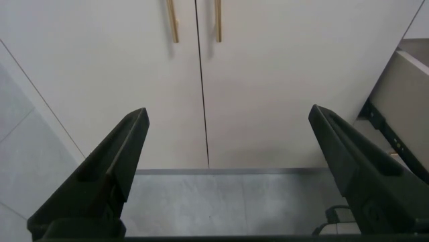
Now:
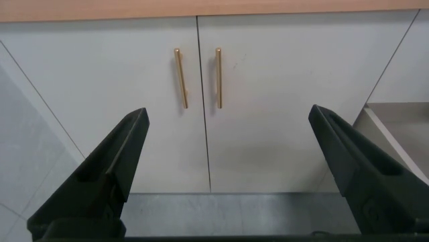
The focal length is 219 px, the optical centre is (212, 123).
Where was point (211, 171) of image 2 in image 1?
[209, 140]
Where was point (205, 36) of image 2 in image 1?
out of view
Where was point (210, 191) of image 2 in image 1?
[208, 167]
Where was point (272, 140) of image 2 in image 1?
[281, 96]
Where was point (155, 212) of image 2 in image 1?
[146, 193]
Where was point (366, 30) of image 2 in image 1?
out of view
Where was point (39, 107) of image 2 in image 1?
out of view
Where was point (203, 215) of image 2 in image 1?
[200, 196]
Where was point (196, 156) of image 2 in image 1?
[191, 118]
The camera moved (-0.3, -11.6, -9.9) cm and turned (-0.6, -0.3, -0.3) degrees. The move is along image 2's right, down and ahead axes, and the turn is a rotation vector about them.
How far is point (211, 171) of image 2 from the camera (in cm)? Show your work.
Same point in image 1: (209, 140)
Lens distortion: small
Corrected for the turn = (209, 140) rotated by (0.6, 0.3, 0.3) degrees = (210, 138)
Parallax in y = 138 - 171 = -33 px
Pixels from centre = 138 - 123 = 15 px
Depth = (focal length * move down - pixels from centre * move ahead) / parallax = (219 * (-11.6) - 15 * (-9.9)) / (-33) = (-2540.4 - (-148.5)) / (-33) = -2391.9 / (-33) = 72.5 cm
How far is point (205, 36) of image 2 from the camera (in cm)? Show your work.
Same point in image 1: out of view, so can't triangulate
Estimated depth ~ 40.6 cm
